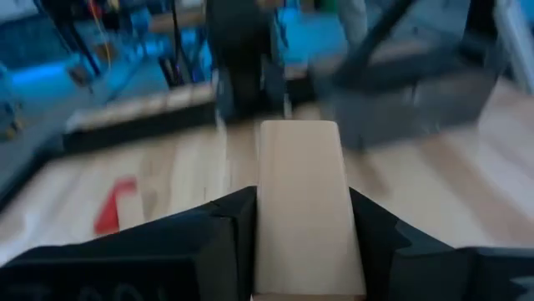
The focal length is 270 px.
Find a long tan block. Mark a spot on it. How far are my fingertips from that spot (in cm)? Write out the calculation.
Where the fingertips would meet: pixel (294, 200), depth ≈ 11.0 cm
Long tan block: pixel (302, 201), depth ≈ 8.5 cm
Forward = object depth − fingertip depth = 8.5 − 11.0 = -2.5 cm
Right of the fingertips ≈ 0.0 cm
Down from the fingertips ≈ -0.4 cm
Distance = √(forward² + right² + down²) = √((-2.5)² + 0.0² + (-0.4)²) = 2.5 cm
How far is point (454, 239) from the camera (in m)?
0.218
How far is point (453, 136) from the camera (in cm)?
31.1
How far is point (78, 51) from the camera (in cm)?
361.0
